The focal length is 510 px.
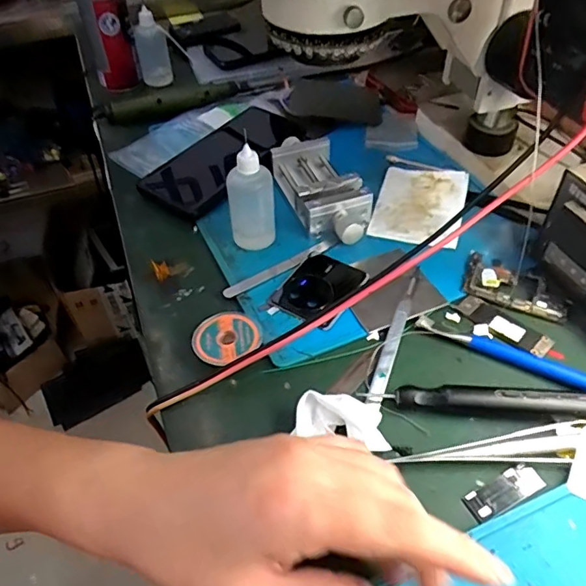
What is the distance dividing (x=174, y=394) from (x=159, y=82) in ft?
1.450

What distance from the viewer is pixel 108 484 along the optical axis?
0.230 m

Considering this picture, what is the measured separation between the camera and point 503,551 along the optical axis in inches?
9.94

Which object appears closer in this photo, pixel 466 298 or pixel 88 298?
pixel 466 298

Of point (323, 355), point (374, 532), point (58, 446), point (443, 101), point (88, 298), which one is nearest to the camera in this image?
point (374, 532)

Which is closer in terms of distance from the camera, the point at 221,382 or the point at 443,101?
the point at 221,382

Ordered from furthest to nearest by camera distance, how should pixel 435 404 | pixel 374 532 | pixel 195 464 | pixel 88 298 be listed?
pixel 88 298 > pixel 435 404 > pixel 195 464 > pixel 374 532

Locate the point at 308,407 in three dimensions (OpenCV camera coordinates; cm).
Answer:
(0.9, 6.9, 30.6)

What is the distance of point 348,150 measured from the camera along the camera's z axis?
1.610ft

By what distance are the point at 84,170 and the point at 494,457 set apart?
79.1 centimetres

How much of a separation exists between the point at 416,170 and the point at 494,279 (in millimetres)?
155

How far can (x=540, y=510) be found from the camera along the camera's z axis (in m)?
0.267

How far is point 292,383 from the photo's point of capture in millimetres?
328

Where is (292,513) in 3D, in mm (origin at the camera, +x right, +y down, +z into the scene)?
(0, 84, 195)

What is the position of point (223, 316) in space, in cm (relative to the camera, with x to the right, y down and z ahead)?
(-4.8, 1.6, 35.1)

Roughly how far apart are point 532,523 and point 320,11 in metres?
0.312

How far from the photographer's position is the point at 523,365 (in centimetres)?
33.2

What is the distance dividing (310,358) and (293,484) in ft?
0.458

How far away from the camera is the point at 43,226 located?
50.75 inches

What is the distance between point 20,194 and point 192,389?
70.5 centimetres

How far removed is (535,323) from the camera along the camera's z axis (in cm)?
35.4

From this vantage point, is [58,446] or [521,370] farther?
[521,370]

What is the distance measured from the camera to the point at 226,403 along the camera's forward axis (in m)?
0.323
